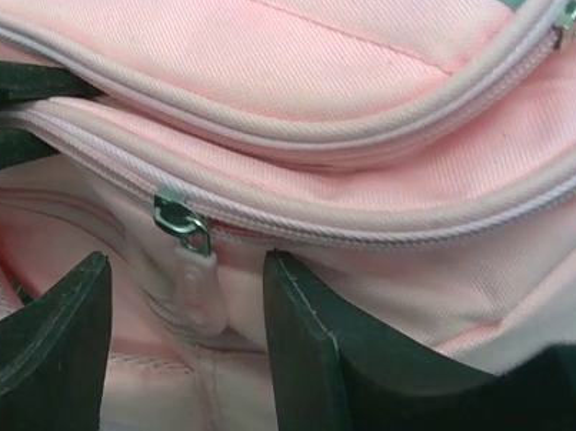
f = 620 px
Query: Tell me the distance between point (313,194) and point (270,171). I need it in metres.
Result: 0.010 m
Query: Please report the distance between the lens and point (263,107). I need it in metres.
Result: 0.130 m
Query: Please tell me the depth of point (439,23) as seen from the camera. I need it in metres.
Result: 0.127 m
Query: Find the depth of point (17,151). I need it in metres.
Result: 0.147 m
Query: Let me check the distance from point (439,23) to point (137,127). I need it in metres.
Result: 0.068 m
